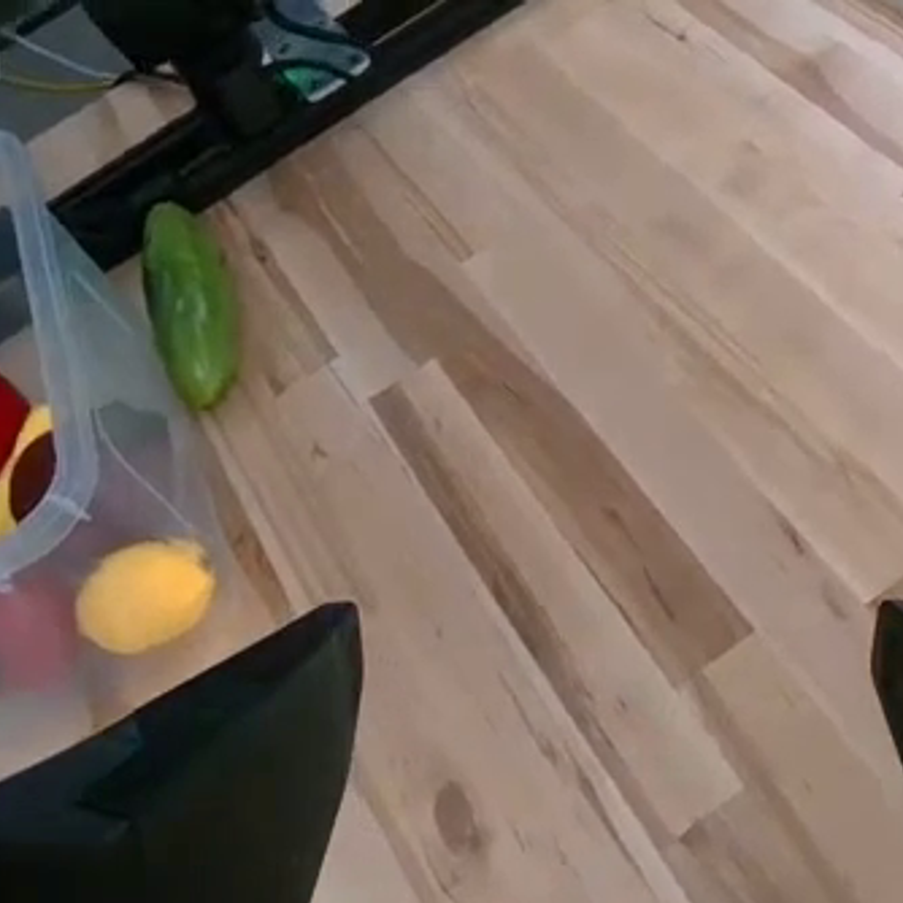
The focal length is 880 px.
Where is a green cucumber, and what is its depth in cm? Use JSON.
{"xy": [190, 298], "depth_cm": 50.4}
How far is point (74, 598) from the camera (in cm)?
40.5
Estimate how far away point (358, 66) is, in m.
0.591
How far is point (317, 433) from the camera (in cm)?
48.8
